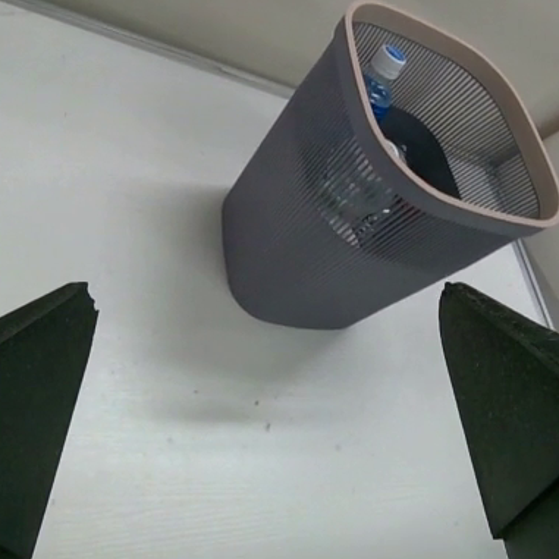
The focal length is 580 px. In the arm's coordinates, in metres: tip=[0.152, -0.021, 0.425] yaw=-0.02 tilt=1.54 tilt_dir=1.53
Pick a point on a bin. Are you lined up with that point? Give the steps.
Bin: pixel (314, 260)
Where the gripper would land if lowered vertically: (8, 534)
Gap right in the image ≈ 0.195 m
Gap up in the image ≈ 0.234 m
Image right, in the arm's axes = (cos(yaw), sin(yaw)) = (cos(-0.02), sin(-0.02)) = (1.000, -0.020)
Image up, in the arm's axes = (-sin(yaw), cos(yaw)) = (0.020, 1.000)
Move = gap right × image right + gap up × image up = 0.195 × (1.000, -0.020) + 0.234 × (0.020, 1.000) = (0.200, 0.230) m
Target = tip + move = (0.152, -0.021) + (0.200, 0.230) = (0.352, 0.209) m
Length of the move = √(0.200² + 0.230²) = 0.305 m
Lined up (within 0.02 m)? 0.305 ≥ 0.02, so no
